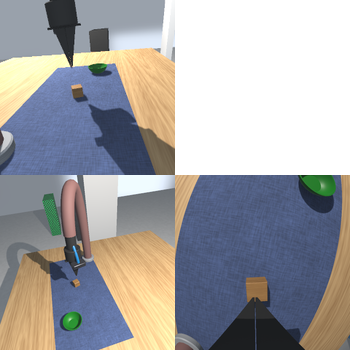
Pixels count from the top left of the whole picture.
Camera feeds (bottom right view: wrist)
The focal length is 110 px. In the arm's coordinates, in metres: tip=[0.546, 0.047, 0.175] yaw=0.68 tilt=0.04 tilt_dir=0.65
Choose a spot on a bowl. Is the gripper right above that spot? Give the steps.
Bowl: at (318, 184)
Going straight down, the gripper lands at: (252, 276)
Error right in the image: about 0.144 m
Error up in the image: about 0.194 m
Image right, in the arm's axes = (cos(yaw), sin(yaw)) = (cos(0.68), sin(0.68)) = (0.778, 0.629)
Image up, in the arm's axes = (-sin(yaw), cos(yaw)) = (-0.629, 0.778)
Move = error right * image right + error up * image up = 0.144 * (0.778, 0.629) + 0.194 * (-0.629, 0.778) = (-0.010, 0.242) m
Goal = tip + move = (0.546, 0.047) + (-0.010, 0.242) = (0.536, 0.289) m
Length of the move = sqrt((-0.010)^2 + 0.242^2) = 0.242 m
Lined up (within 0.02 m)? 0.242 >= 0.02, so no
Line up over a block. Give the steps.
Block: at (256, 288)
Going straight down, the gripper lands at: (252, 276)
Error right in the image: about 0.006 m
Error up in the image: about -0.010 m
Image right, in the arm's axes = (cos(yaw), sin(yaw)) = (cos(0.68), sin(0.68)) = (0.778, 0.629)
Image up, in the arm's axes = (-sin(yaw), cos(yaw)) = (-0.629, 0.778)
Move = error right * image right + error up * image up = 0.006 * (0.778, 0.629) + (-0.010) * (-0.629, 0.778) = (0.011, -0.004) m
Goal = tip + move = (0.546, 0.047) + (0.011, -0.004) = (0.557, 0.043) m
Length of the move = sqrt(0.011^2 + (-0.004)^2) = 0.012 m
Lined up to begin with (within 0.02 m)? 0.012 < 0.02, so yes
